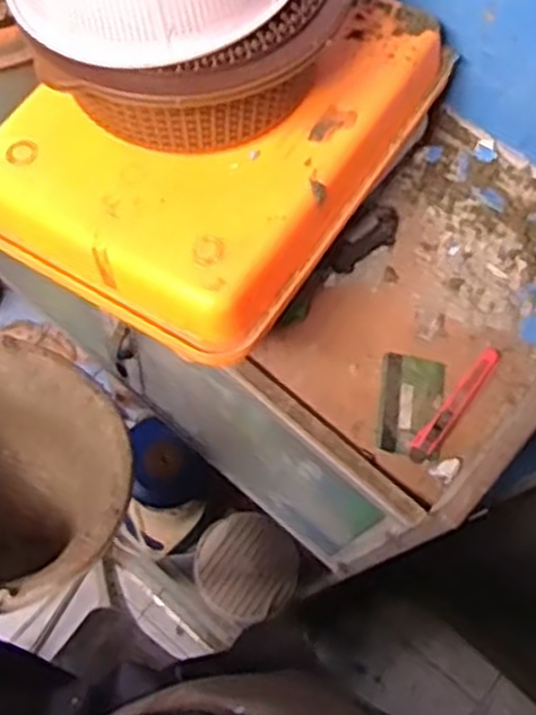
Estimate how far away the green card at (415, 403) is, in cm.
69.2
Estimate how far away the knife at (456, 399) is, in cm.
69.0
